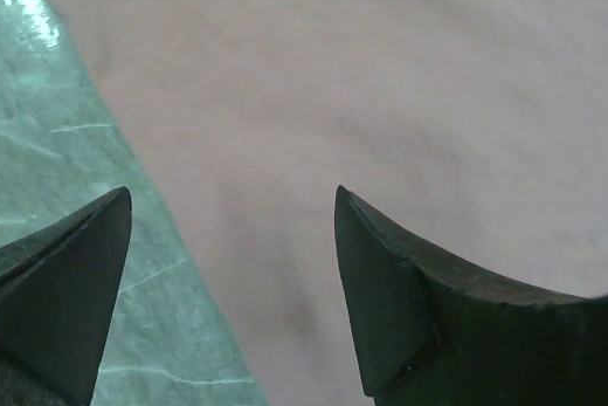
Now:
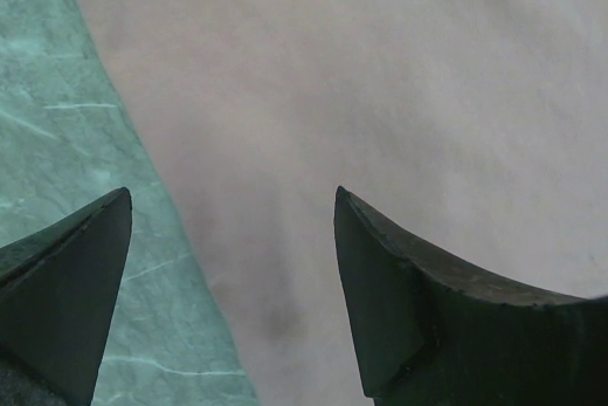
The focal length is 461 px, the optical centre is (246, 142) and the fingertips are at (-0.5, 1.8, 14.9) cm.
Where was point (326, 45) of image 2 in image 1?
[287, 54]
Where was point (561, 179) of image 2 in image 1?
[540, 162]
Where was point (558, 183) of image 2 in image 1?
[538, 165]
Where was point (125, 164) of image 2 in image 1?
[122, 176]
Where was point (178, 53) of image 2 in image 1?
[158, 73]
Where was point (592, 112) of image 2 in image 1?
[555, 94]
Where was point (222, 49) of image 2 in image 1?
[196, 67]
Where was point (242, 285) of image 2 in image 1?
[242, 287]
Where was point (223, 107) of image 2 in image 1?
[203, 117]
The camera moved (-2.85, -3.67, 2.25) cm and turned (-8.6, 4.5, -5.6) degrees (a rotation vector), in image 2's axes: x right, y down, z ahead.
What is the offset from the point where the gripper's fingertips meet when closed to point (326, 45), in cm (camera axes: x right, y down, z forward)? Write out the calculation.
Match in image 1: (287, 54)
Lens distortion: small
Without the rotation = (287, 54) rotated by (8.6, -4.5, 5.6) degrees = (264, -17)
Shift in x = 264 - 326 = -62 px
Pixels from centre = 264 - 246 = 18 px
Depth = (focal length × move right - pixels from centre × move ahead) / shift = (461 × (-2.85) - 18 × 2.25) / (-62) = (-1313.85 - 40.5) / (-62) = -1354.35 / (-62) = 21.8 cm
Right of the camera = (x - centre x) × depth / focal length = (326 - 246) × 21.8 / 461 = 3.8 cm
Down from the camera = (y - centre y) × depth / focal length = (45 - 142) × 21.8 / 461 = -4.6 cm
From the fingertips = (right, down, depth) - fingertips = (3.8, -4.6, 21.8) - (-0.5, 1.8, 14.9) = (4.3, -6.4, 6.9) cm
Between the fingers? no
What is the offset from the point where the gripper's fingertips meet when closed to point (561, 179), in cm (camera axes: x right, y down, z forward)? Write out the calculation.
Match in image 1: (540, 162)
Lens distortion: small
Without the rotation = (540, 162) rotated by (8.6, -4.5, 5.6) degrees = (492, 119)
Shift in x = 492 - 561 = -69 px
Pixels from centre = 492 - 246 = 246 px
Depth = (focal length × move right - pixels from centre × move ahead) / shift = (461 × (-2.85) - 246 × 2.25) / (-69) = (-1313.85 - 553.5) / (-69) = -1867.35 / (-69) = 27.1 cm
Right of the camera ≈ 18.8 cm
Down from the camera ≈ 2.2 cm
From the fingertips = (right, down, depth) - fingertips = (18.8, 2.2, 27.1) - (-0.5, 1.8, 14.9) = (19.3, 0.4, 12.2) cm
Between the fingers? no
